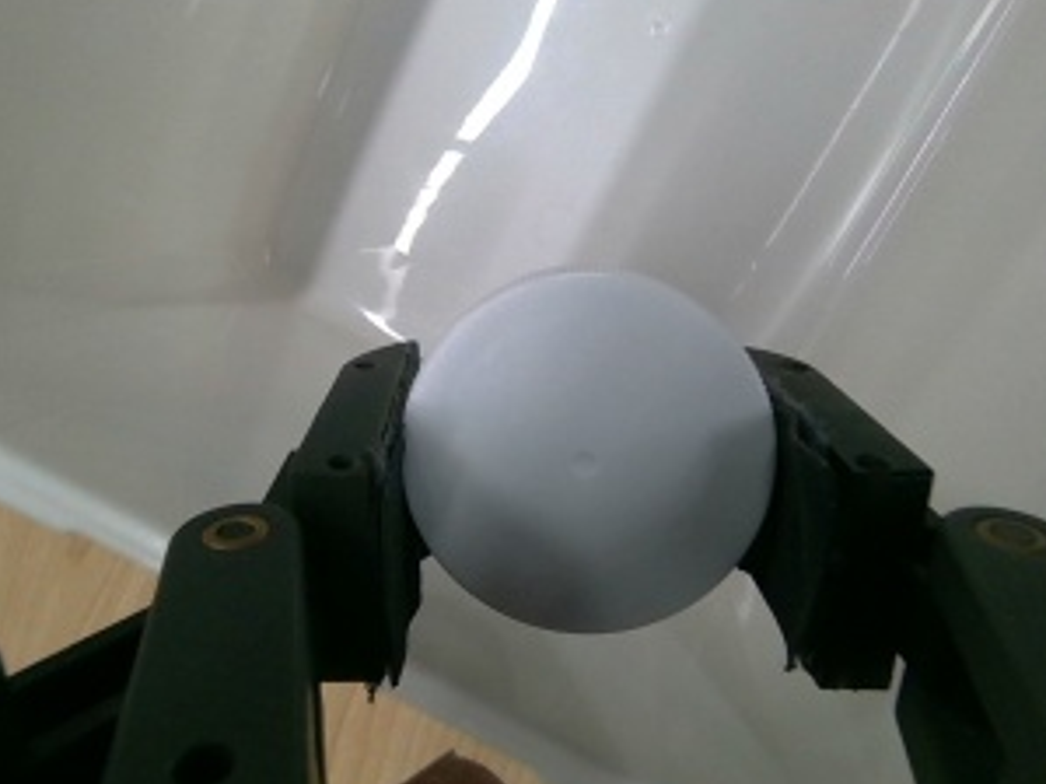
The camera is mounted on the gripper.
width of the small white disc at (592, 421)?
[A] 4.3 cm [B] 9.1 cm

A

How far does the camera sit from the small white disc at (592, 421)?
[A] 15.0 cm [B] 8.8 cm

B

